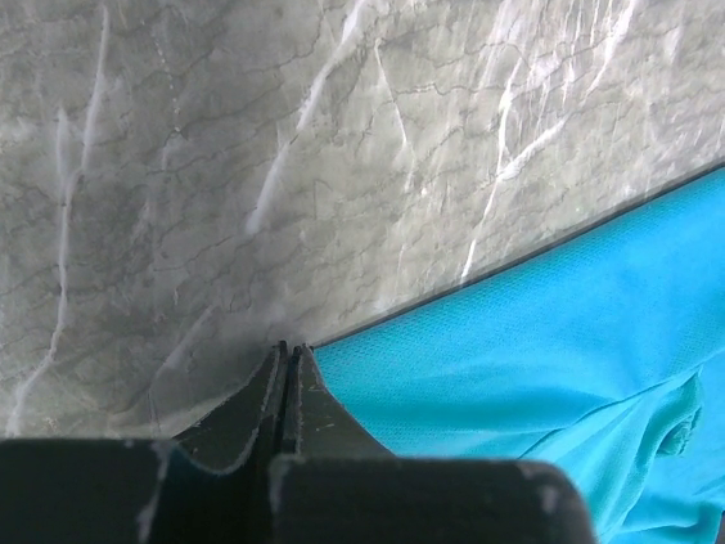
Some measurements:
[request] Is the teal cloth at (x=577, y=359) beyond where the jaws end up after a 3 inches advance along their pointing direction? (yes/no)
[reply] no
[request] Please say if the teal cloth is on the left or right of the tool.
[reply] right
